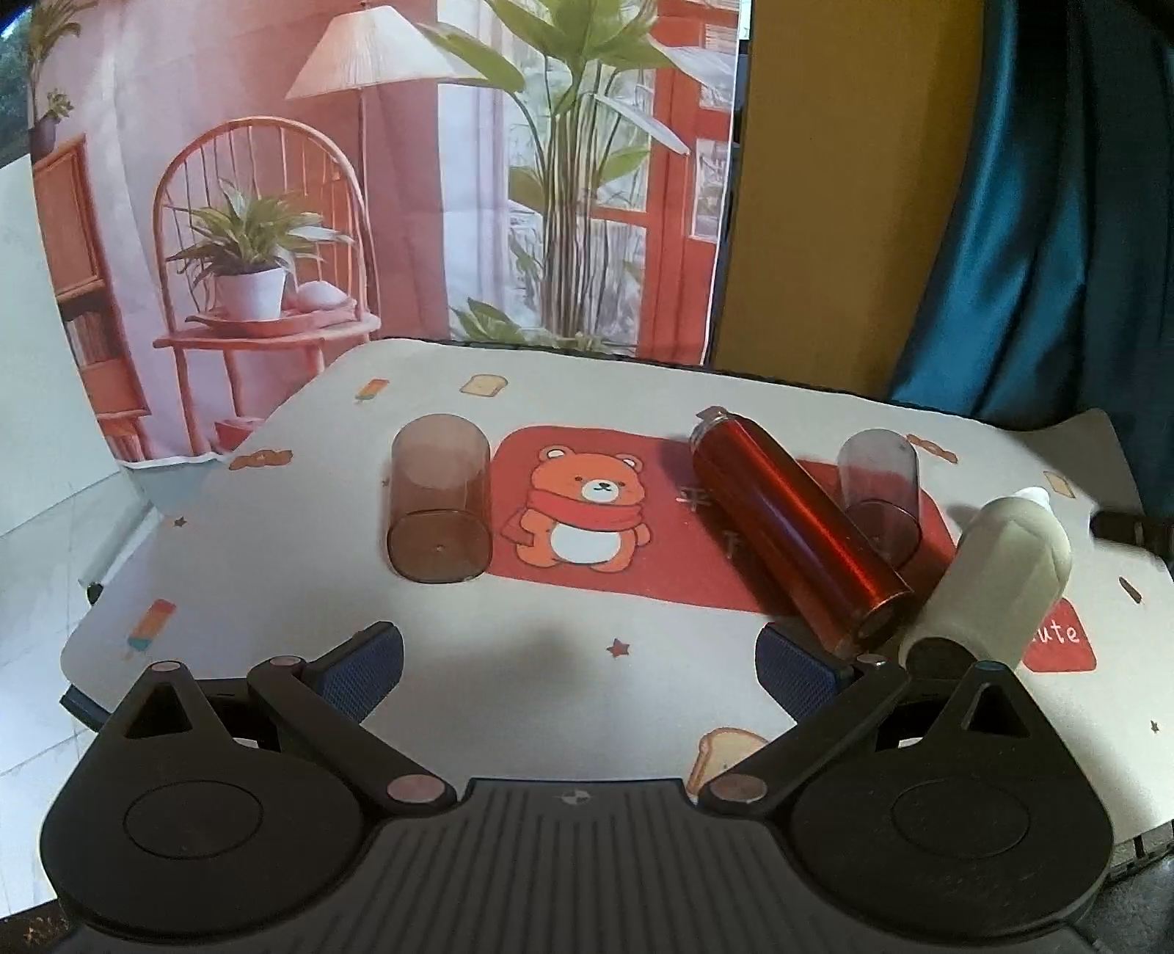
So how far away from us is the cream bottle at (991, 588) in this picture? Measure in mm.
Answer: 237
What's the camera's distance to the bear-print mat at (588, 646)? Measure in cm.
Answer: 29.7
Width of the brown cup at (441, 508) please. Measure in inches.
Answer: 2.4
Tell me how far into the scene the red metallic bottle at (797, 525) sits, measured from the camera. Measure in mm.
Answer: 310
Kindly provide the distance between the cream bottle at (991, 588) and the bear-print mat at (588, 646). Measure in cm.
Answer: 23.4
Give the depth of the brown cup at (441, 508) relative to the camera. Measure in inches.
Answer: 11.7
